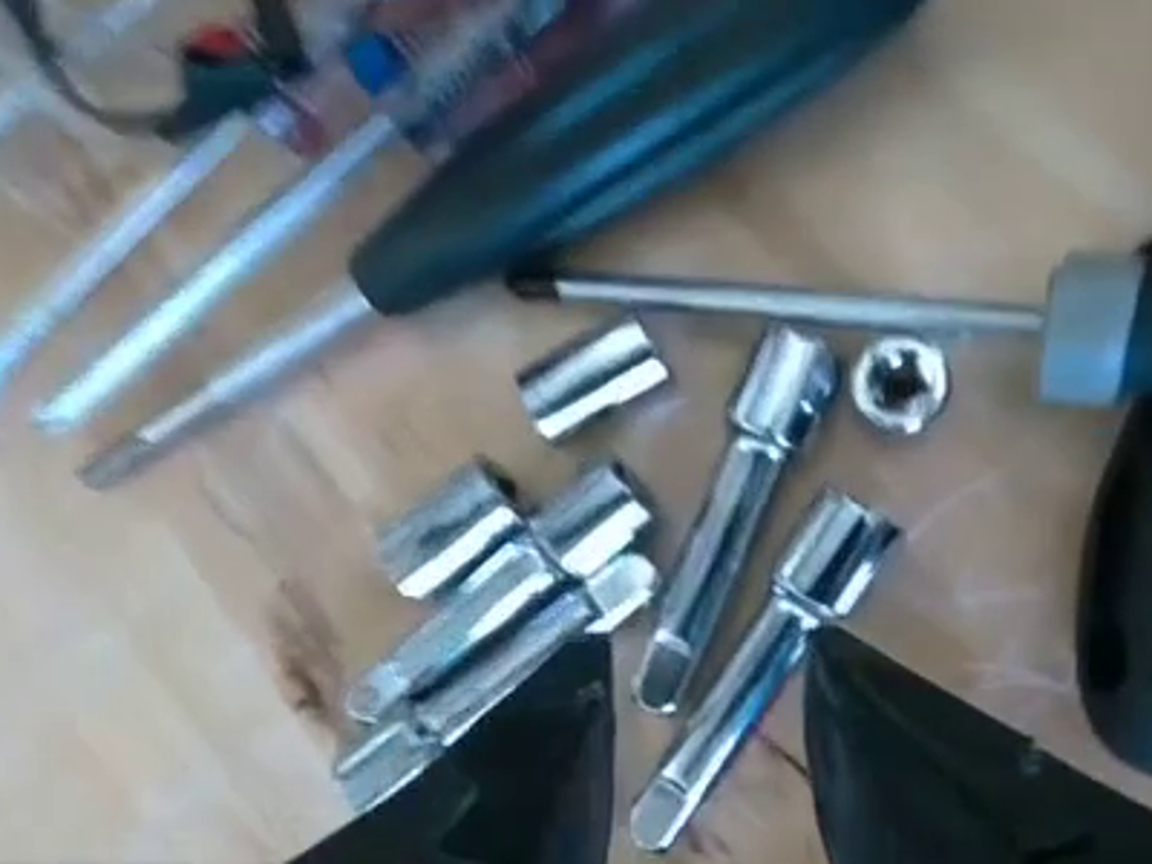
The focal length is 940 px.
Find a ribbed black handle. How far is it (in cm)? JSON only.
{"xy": [704, 64], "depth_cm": 15.9}
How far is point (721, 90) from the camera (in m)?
0.16
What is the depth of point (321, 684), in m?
0.19
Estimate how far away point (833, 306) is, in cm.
17.0
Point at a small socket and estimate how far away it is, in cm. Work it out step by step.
Location: (897, 384)
Edges: (900, 338), (900, 436)
Size in the image = 436 - 338 = 98 px
Actual size: about 1.7 cm
Distance from the camera = focal length * actual size / size in the image = 940 * 1.7 / 98 = 16.3 cm
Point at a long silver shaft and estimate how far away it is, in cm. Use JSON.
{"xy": [289, 214], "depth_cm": 20.2}
